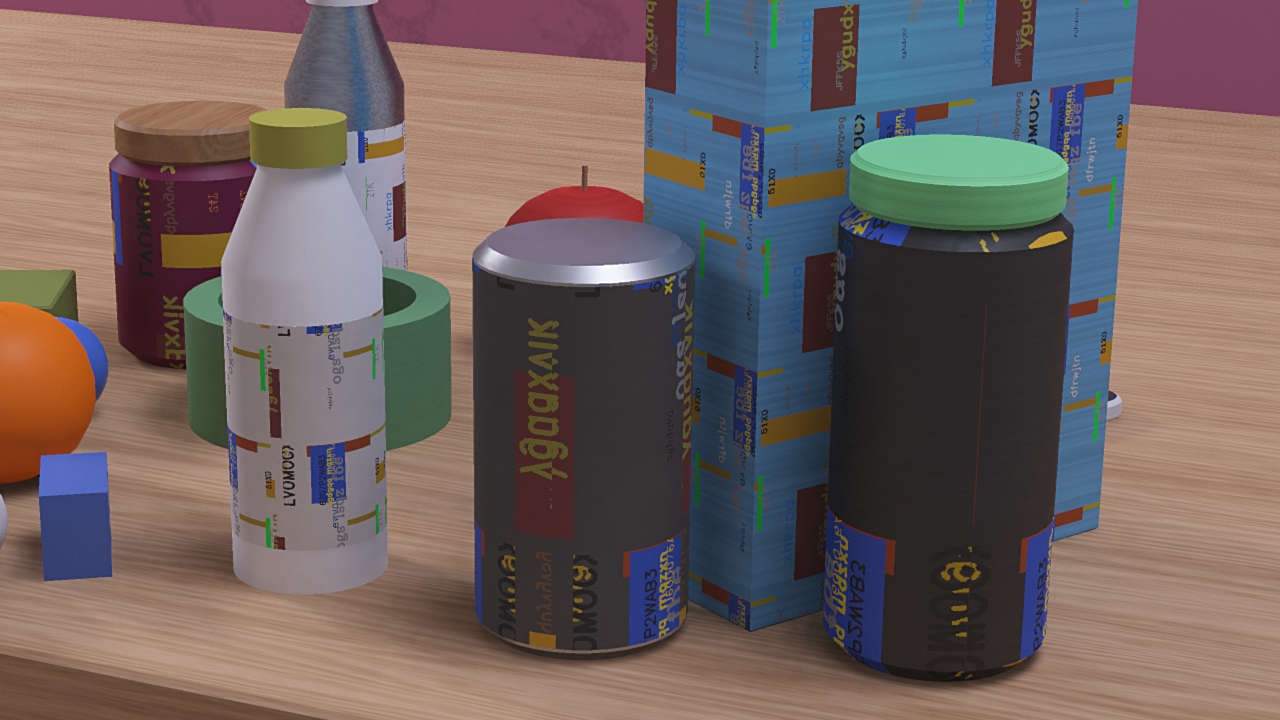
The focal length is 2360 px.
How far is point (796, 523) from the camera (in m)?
0.729
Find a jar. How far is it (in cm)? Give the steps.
Pixel: (946, 404)
Endpoints: (938, 681), (959, 135)
Span in pixels = √((959 - 938)² + (681 - 135)²) = 546 px
Real span ≈ 16.0 cm
Distance from the camera = focal length · real span / span in pixels = 2360 · 16.0 / 546 = 69.2 cm
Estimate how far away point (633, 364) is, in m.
0.680
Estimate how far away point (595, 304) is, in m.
0.671
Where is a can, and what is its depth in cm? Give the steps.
Pixel: (582, 435)
Endpoints: (583, 218), (583, 659)
Span in pixels = 659 - 218 = 441 px
Real span ≈ 13.3 cm
Distance from the camera = focal length · real span / span in pixels = 2360 · 13.3 / 441 = 71.2 cm
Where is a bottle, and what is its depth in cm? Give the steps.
Pixel: (304, 366)
Endpoints: (296, 108), (312, 593)
Span in pixels = √((312 - 296)² + (593 - 108)²) = 485 px
Real span ≈ 15.4 cm
Distance from the camera = focal length · real span / span in pixels = 2360 · 15.4 / 485 = 74.9 cm
